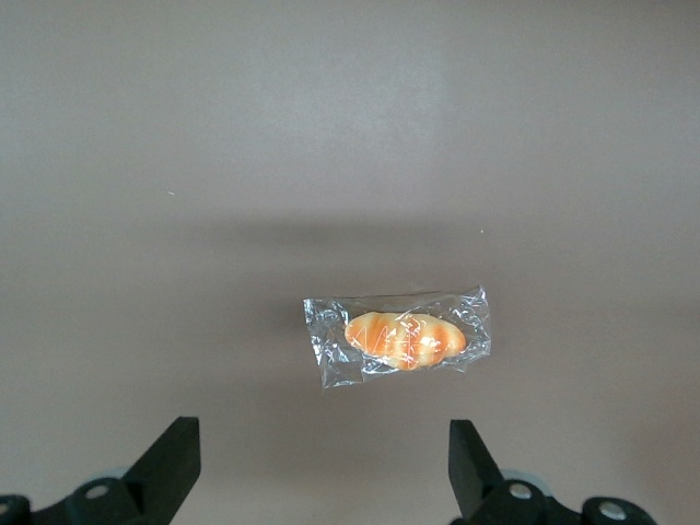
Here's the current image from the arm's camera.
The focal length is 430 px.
Depth reading at the surface at (135, 251), in meters? about 0.455 metres
Let me know the depth of the surface at (242, 331). In meters, please. about 0.481 metres
Give the depth of the surface at (248, 131) relative to the camera. In meters, please. about 0.428 metres
What's the length of the vector from the surface at (155, 199) to the surface at (351, 428), in meters? about 0.343 metres
Checking: how far is the surface at (155, 199) from my camera right now, in meters? about 0.443 metres
Quick one: depth of the surface at (185, 466), in meters? about 0.135 metres
How far back from the lens is the surface at (351, 428), in meters? about 0.514 metres
